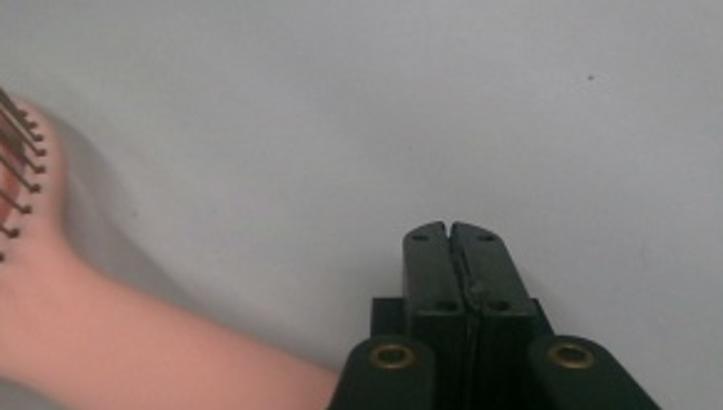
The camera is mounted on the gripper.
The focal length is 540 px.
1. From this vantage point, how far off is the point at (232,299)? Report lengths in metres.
Around 0.112 m.
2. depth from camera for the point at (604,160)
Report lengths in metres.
I'd estimate 0.128 m.
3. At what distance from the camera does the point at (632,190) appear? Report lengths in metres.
It's about 0.124 m away.
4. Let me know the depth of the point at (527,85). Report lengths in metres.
That's 0.137 m.
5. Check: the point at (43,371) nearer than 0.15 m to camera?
Yes
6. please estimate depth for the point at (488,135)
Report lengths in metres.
0.130 m or so.
